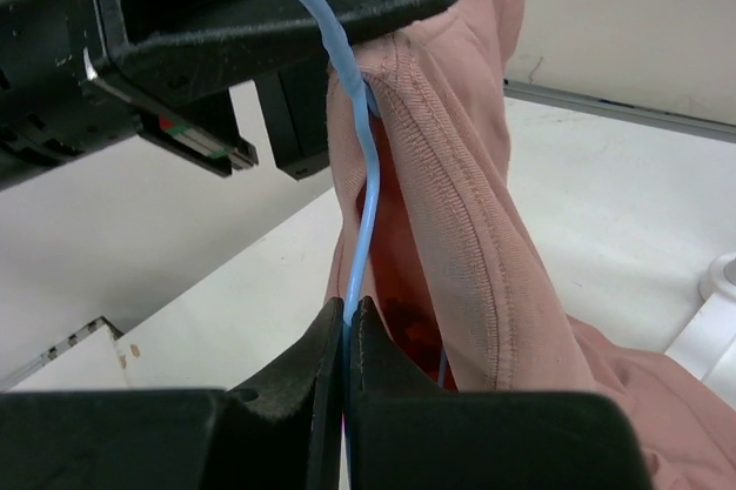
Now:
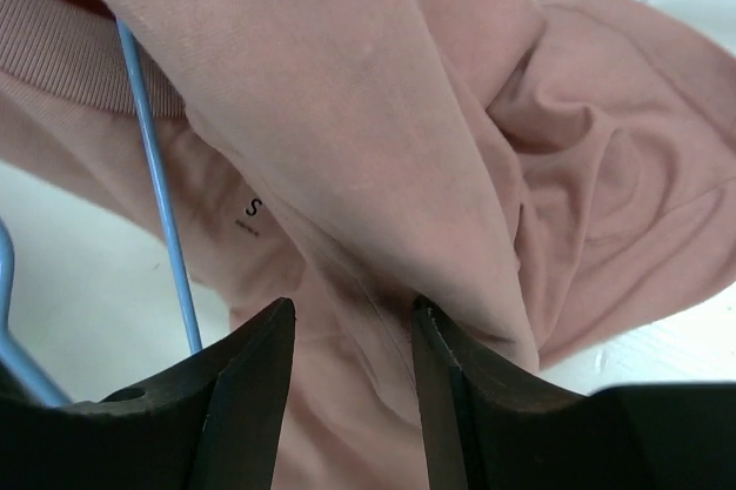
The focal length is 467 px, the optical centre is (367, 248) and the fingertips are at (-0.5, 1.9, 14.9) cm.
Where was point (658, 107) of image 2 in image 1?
[713, 467]
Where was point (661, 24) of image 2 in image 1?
[714, 403]
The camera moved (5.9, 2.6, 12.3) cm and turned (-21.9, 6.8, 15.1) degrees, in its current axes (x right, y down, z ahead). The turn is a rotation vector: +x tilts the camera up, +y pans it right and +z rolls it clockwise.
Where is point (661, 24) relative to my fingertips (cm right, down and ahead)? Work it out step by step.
Same point in image 1: (714, 403)
Lens distortion: small
Without the rotation = (714, 403) rotated by (21.9, -6.8, -15.1) degrees = (633, 137)
Disparity in y = 137 - 24 = 113 px
Pixels from centre = 137 - 248 = -111 px
Depth = (focal length * move down - pixels from centre * move ahead) / disparity = (467 * 2.6 - (-111) * 12.3) / 113 = (1214.2 - (-1365.3)) / 113 = 2579.5 / 113 = 22.8 cm
Right of the camera ≈ 14.6 cm
Down from the camera ≈ -11.2 cm
Offset = (right, down, depth) - fingertips = (14.6, -11.2, 22.8) - (-0.5, 1.9, 14.9) = (15.1, -13.1, 7.9) cm
Would closing now pinch that exact spot? no
